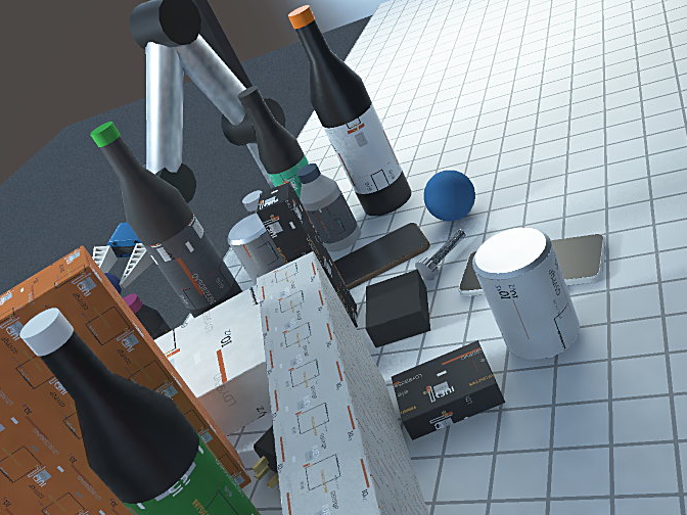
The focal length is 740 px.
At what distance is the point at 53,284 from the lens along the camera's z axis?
603 millimetres

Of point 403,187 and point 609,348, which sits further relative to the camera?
point 403,187

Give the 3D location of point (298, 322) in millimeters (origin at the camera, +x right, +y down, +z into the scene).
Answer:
(-37, 53, 607)

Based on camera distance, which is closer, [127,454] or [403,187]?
[127,454]

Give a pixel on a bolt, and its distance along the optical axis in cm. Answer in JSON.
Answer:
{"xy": [430, 265], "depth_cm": 87.4}

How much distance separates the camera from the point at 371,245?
39.20 inches

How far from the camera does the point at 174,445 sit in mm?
550

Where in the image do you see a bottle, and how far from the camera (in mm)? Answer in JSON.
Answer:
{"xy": [351, 123], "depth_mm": 991}

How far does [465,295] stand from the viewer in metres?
0.833

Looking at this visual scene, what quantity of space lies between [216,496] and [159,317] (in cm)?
39.8

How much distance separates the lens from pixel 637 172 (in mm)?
887

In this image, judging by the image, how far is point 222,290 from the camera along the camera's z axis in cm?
98.8

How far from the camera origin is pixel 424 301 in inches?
32.90

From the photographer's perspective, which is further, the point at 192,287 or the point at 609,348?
the point at 192,287

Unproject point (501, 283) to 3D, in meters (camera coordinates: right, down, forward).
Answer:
(0.141, 0.023, 0.660)

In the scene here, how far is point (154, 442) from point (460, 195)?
529 mm

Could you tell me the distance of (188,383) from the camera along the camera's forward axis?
0.814 meters

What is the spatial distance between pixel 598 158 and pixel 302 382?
1.908ft

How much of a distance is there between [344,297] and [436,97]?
1.964ft
